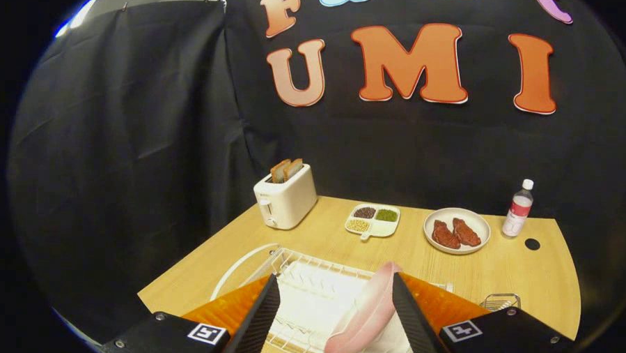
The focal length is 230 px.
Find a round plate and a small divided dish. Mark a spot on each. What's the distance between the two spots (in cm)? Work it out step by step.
Round plate: pixel (443, 214), depth ≈ 65.6 cm
Small divided dish: pixel (370, 224), depth ≈ 67.5 cm
Gap across the image ≈ 23.9 cm
Depth gap = 67.5 - 65.6 = 1.9 cm
Straight-line distance = √(gap across the image² + depth gap²) = √(23.9² + 1.9²) = 24.0 cm
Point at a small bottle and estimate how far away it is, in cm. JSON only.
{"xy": [521, 204], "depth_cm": 45.0}
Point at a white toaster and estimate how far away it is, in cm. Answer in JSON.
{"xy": [286, 200], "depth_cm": 66.7}
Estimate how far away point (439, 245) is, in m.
0.526
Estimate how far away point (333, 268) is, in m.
0.517
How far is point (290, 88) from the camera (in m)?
0.866
